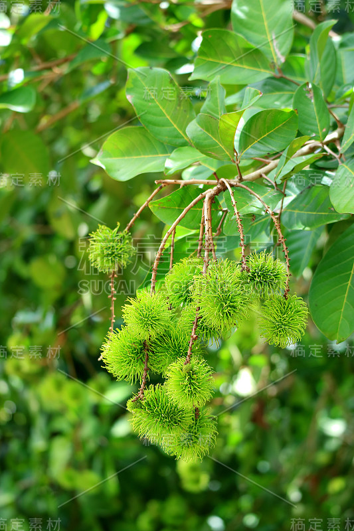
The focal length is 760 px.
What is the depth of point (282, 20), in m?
0.934
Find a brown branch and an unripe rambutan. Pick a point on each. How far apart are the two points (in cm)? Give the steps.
Brown branch: at (169, 233), depth: about 65.9 cm
Unripe rambutan: at (147, 314), depth: about 64.9 cm
Offset in the image plane: about 7.2 cm
Depth offset = 65.9 - 64.9 = 1.0 cm
Total distance = sqrt(offset in the image plane^2 + depth offset^2) = sqrt(7.2^2 + 1.0^2) = 7.3 cm
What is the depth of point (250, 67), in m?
0.949
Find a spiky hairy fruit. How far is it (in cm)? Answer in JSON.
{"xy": [222, 295], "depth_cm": 61.9}
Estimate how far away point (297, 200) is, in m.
0.789
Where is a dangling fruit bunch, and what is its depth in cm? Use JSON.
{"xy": [186, 336], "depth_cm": 66.8}
